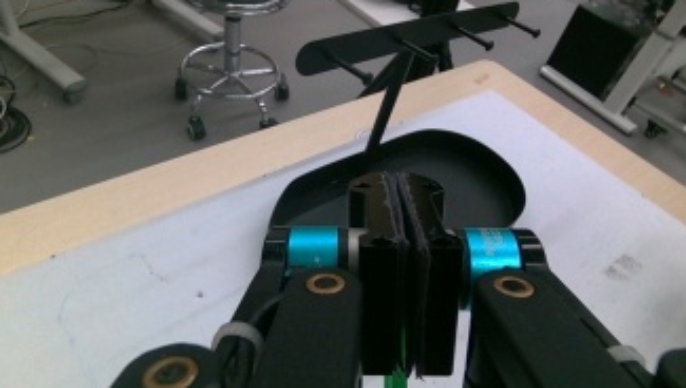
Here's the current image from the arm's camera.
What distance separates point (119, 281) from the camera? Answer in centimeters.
36.5 centimeters.
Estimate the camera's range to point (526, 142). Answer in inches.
23.8 inches.
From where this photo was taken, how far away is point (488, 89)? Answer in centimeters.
68.6 centimeters.
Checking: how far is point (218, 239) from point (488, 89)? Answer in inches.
18.6 inches.
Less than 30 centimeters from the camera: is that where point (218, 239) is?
No.
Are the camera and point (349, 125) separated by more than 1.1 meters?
No.
